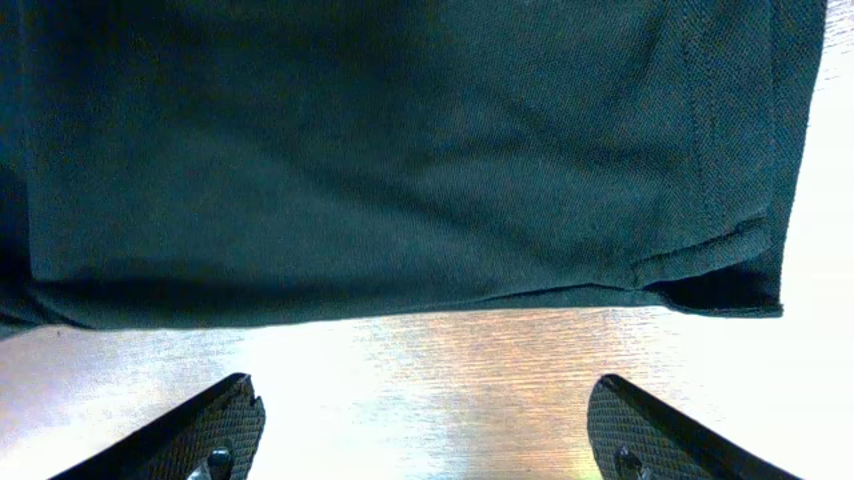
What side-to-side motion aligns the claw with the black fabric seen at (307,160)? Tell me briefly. That's 1.8 in to the left.
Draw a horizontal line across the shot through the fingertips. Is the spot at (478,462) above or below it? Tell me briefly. The spot at (478,462) appears below the fingertips in the shot.
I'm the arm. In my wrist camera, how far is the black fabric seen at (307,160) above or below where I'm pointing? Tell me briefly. A correction of 1.1 in up.
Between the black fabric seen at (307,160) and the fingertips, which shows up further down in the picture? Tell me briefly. In the picture, the fingertips appear further down.
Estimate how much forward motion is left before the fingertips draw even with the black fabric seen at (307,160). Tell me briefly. 3.8 in in the pointing direction.
